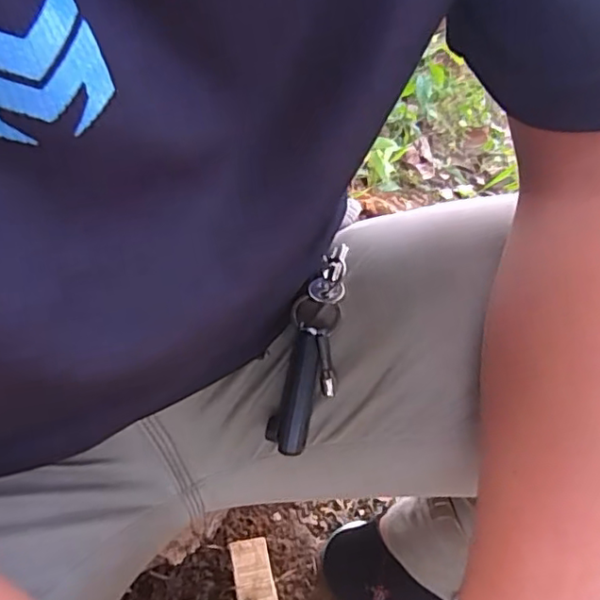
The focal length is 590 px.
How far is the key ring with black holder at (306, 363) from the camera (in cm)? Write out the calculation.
Opposite edges: (337, 245), (290, 456)
Real span: about 12.3 cm
Apparent span = sqrt((337 - 290)^2 + (456 - 245)^2) = 216 px
Depth = focal length * real span / apparent span = 590 * 12.3 / 216 = 33.6 cm
